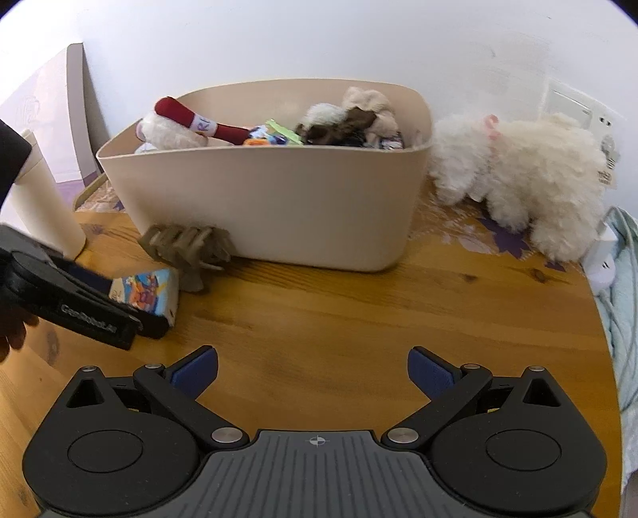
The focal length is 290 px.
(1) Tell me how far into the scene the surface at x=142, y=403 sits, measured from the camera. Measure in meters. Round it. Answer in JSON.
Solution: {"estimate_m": 0.07}
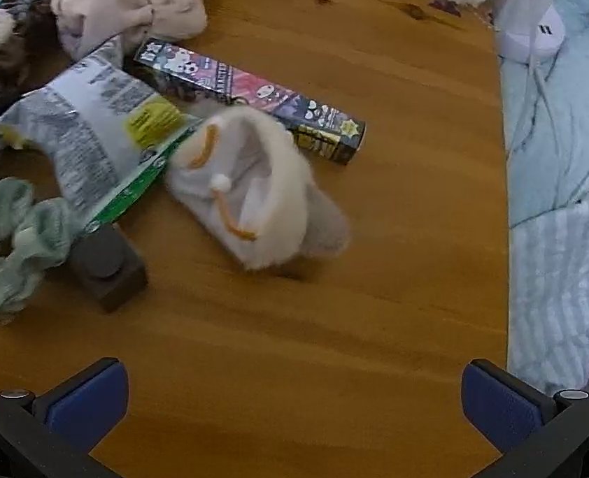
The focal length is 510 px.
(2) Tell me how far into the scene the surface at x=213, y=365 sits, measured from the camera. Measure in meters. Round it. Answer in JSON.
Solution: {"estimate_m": 0.28}
